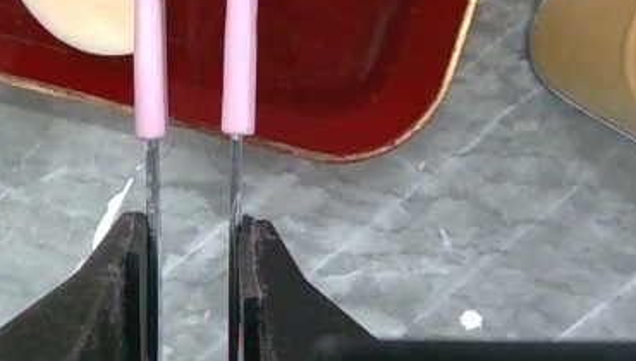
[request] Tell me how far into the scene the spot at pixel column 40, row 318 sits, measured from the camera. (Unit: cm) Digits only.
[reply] 9.1
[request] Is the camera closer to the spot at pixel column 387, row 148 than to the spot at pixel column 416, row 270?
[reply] yes
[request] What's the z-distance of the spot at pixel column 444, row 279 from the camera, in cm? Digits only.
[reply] 24.1
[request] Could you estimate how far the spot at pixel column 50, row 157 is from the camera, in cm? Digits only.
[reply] 20.3
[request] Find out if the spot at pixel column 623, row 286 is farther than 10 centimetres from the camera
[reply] yes
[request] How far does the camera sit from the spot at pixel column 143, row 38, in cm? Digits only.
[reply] 13.4
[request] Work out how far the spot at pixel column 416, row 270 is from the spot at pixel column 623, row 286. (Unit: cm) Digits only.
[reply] 7.0
